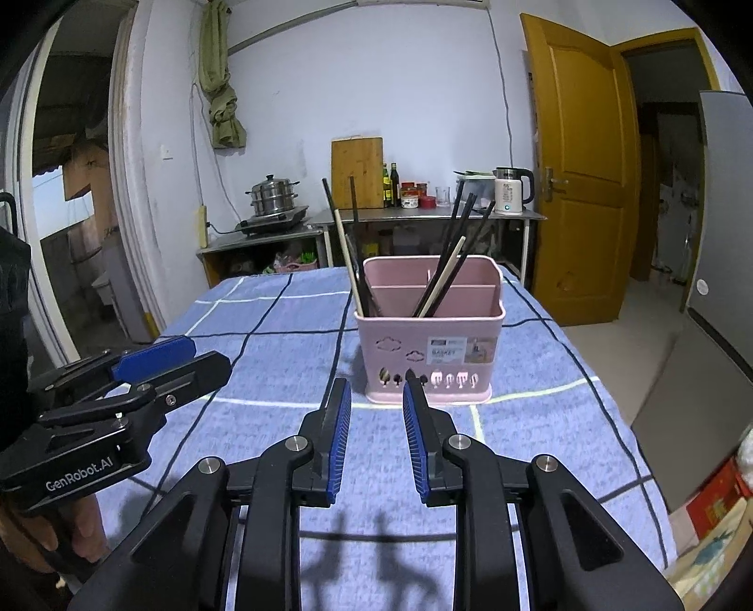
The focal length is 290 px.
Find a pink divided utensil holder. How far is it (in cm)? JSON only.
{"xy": [451, 348], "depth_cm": 27.4}
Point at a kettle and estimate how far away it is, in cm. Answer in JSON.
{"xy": [508, 179], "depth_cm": 114.8}
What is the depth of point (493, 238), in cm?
159.0
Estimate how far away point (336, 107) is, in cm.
139.8
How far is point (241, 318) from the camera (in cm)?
52.9
